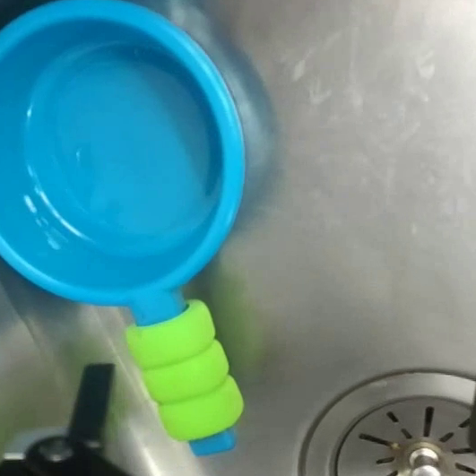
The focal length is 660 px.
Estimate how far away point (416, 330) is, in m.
0.290
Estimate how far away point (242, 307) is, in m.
0.312
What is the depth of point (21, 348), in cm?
30.4
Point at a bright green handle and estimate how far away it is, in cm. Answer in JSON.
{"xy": [174, 347], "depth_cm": 26.7}
